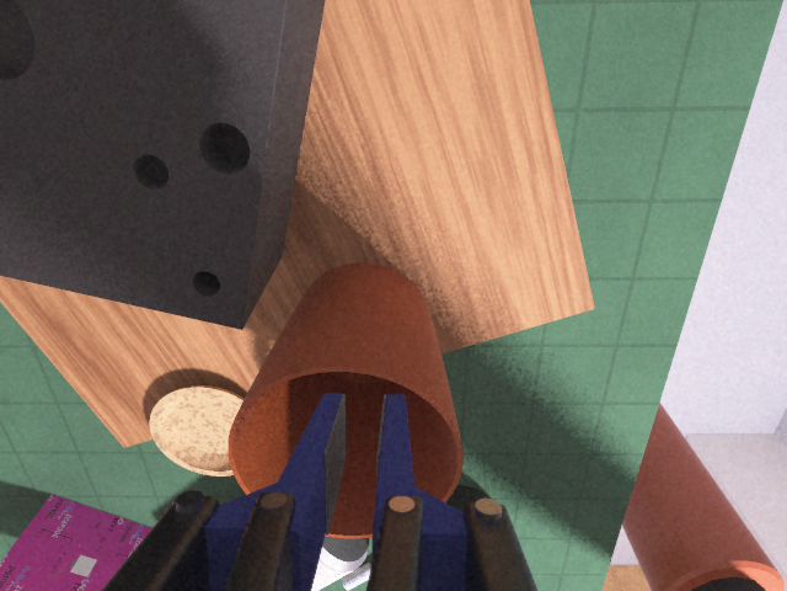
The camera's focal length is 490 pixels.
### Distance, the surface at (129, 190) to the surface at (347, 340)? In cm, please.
9.3 cm

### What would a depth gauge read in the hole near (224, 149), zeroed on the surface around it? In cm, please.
1.5 cm

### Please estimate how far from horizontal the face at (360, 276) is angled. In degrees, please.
85 degrees

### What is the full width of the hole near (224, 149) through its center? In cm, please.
1.7 cm

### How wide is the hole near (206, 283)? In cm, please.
1.1 cm

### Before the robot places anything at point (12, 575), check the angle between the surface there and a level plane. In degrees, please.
90 degrees

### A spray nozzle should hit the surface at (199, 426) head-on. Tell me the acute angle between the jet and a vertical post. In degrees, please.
0 degrees

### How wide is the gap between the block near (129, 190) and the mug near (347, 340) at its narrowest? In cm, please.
1.6 cm

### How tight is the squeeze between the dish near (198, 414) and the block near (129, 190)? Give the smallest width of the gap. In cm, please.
9.0 cm

